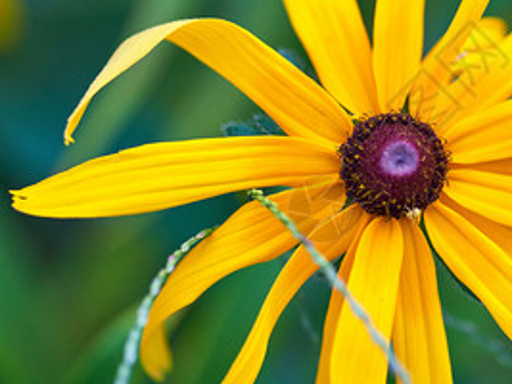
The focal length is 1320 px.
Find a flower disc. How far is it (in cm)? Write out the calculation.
Pixel: (394, 166)
Edges: (340, 154), (443, 177)
Span in the image = √((443 - 340)² + (177 - 154)²) = 106 px
True span ≈ 1.5 cm
Depth = focal length × true span / span in the image = 1320 × 1.5 / 106 = 18.7 cm
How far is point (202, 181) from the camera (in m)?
0.176
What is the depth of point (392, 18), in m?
0.192
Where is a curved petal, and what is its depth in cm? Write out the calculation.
Pixel: (173, 175)
Edges: (12, 202), (334, 152)
Span in the image = √((334 - 12)² + (202 - 152)²) = 326 px
True span ≈ 4.3 cm
Depth = focal length × true span / span in the image = 1320 × 4.3 / 326 = 17.4 cm
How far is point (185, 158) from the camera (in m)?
0.176
